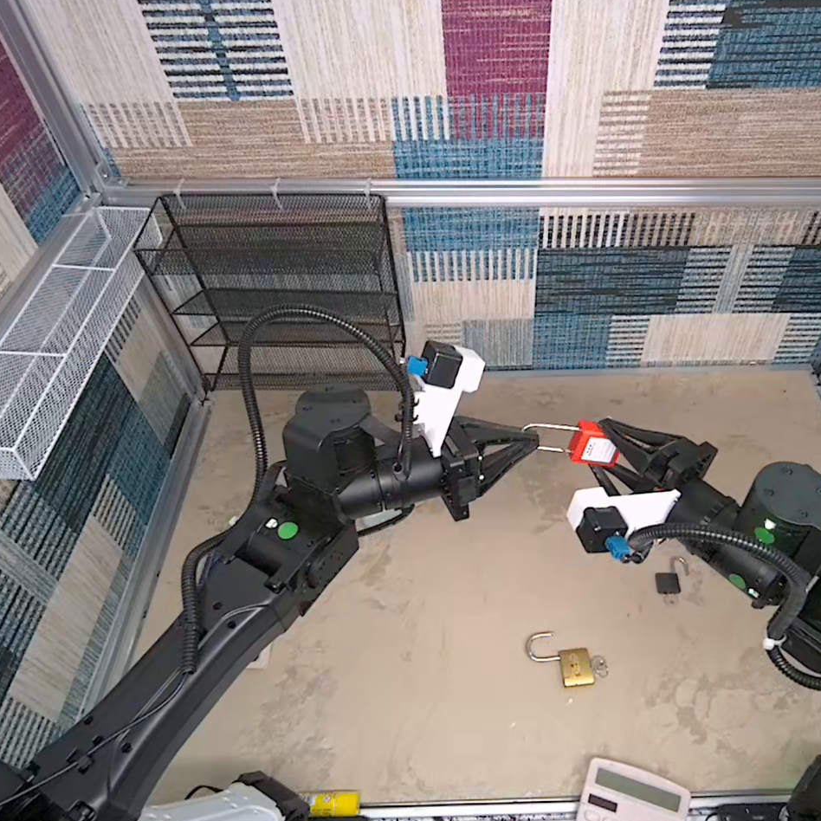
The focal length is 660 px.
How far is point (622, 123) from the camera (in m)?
0.92
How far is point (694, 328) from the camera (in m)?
1.22
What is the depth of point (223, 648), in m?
0.45
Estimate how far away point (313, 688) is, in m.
0.86
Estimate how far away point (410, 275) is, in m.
1.12
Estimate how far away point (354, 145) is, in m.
0.93
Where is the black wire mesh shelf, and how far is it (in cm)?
(219, 257), 106.2 cm
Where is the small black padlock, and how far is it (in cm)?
(672, 581), 95.3 cm
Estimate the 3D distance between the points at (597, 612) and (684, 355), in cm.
57.6
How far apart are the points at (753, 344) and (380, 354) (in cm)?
94.4
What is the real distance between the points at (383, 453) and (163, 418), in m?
0.74
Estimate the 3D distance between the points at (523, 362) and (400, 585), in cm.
51.5
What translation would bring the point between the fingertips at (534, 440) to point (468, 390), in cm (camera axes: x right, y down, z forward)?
-6.1, -4.3, -7.0
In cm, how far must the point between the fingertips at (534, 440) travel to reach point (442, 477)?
10.4
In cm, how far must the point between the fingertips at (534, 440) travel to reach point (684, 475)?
14.3
